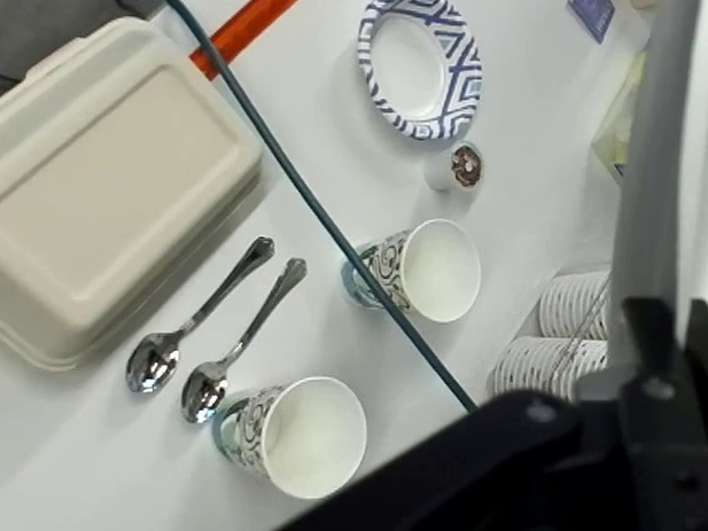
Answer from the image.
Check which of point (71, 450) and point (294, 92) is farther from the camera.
point (294, 92)
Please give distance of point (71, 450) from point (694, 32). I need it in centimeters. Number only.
58.3
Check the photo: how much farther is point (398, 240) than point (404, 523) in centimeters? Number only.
61.2
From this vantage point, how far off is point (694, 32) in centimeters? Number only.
15.8
